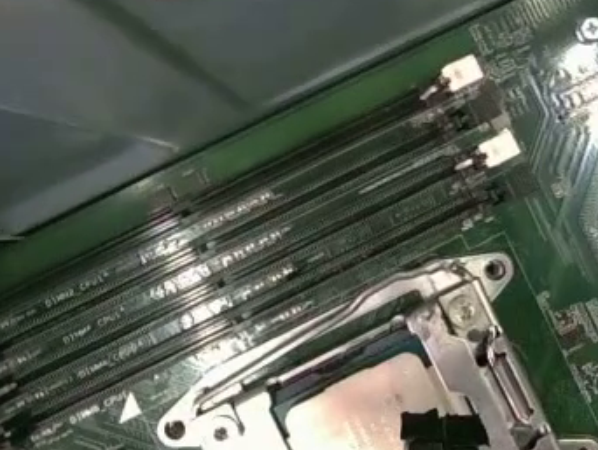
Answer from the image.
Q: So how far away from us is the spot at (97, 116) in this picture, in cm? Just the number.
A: 12.8
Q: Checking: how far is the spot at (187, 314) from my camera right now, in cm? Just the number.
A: 19.2
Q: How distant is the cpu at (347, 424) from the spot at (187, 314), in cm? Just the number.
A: 5.1
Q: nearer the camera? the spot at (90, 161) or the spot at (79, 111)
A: spot at (79, 111)
